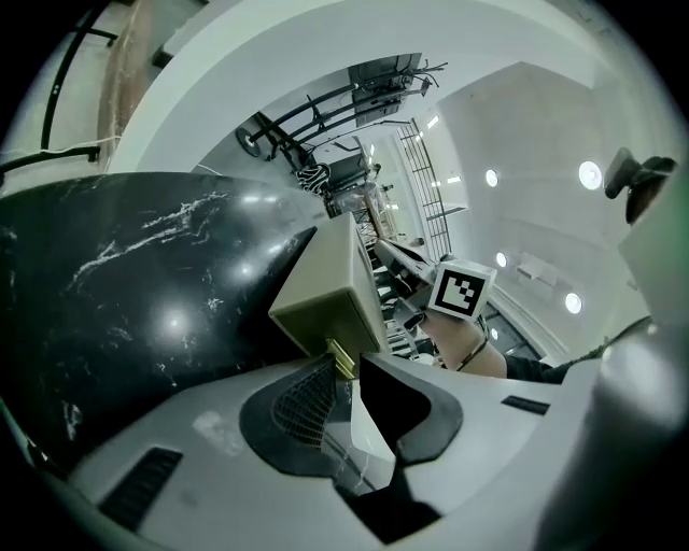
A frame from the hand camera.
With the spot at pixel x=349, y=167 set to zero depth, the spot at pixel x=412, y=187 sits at 9.2 ft.
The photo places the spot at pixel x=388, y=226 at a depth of 19.8 ft.
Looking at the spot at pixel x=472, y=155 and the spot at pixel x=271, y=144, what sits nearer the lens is the spot at pixel x=271, y=144.
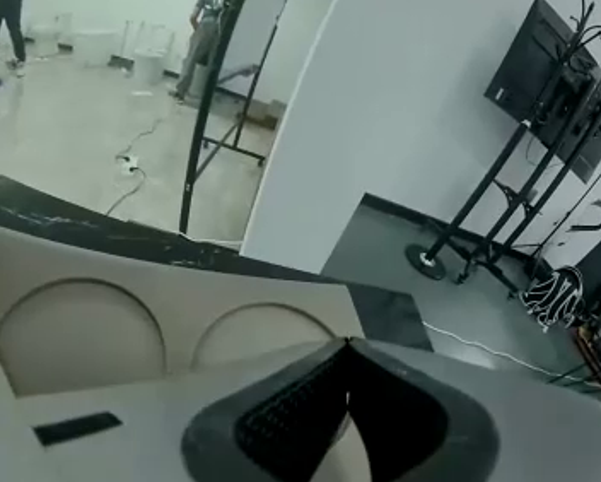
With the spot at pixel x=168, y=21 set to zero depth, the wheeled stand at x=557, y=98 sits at -5.2 ft.
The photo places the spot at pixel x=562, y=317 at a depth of 4.1 ft.
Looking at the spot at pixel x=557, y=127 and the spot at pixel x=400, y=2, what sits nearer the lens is the spot at pixel x=400, y=2.
